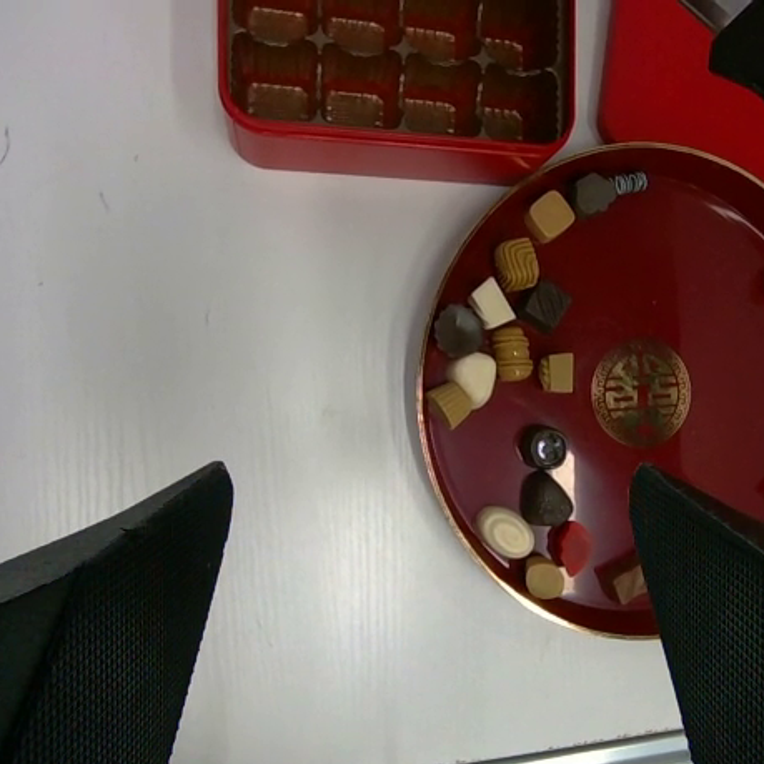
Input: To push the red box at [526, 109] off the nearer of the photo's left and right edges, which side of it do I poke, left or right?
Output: Left
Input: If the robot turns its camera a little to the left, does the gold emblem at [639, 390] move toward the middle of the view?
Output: No
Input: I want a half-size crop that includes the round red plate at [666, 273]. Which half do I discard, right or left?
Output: Left
